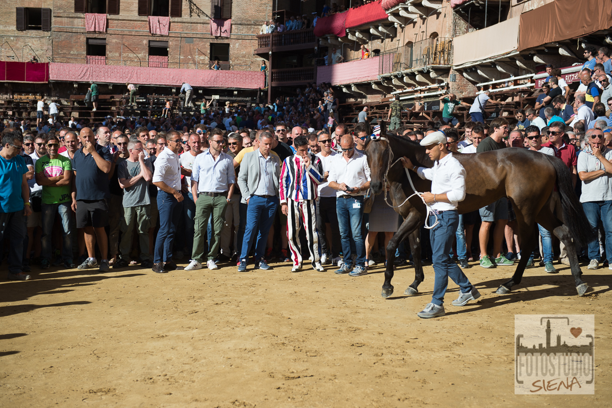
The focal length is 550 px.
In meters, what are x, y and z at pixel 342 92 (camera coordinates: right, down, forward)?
(2.85, -8.73, 42.84)

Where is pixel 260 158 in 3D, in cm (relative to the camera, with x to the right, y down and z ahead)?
(-80, -79, 955)

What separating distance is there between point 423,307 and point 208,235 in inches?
178

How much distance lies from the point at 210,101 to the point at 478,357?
39915 millimetres

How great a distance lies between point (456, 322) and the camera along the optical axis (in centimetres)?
625

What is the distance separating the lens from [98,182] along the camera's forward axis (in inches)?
357

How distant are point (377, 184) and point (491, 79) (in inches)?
927

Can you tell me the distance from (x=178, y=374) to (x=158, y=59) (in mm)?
46175

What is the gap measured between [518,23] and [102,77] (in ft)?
109

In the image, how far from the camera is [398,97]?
113ft

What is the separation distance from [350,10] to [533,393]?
39.9 metres

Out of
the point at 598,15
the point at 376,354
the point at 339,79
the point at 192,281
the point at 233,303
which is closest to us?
the point at 376,354

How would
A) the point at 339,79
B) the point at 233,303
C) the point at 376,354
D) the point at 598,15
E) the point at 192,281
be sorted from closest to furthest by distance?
1. the point at 376,354
2. the point at 233,303
3. the point at 192,281
4. the point at 598,15
5. the point at 339,79

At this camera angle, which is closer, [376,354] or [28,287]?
[376,354]

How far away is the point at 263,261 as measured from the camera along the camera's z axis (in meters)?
9.66

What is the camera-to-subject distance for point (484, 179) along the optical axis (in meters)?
7.58

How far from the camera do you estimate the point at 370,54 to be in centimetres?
4094

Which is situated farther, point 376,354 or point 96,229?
point 96,229

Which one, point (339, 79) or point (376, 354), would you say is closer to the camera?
point (376, 354)

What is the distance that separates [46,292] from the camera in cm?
787

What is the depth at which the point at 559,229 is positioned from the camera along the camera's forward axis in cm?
768

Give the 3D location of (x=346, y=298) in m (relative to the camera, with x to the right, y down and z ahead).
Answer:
(0.55, 1.28, 7.40)

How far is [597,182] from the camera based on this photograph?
903cm
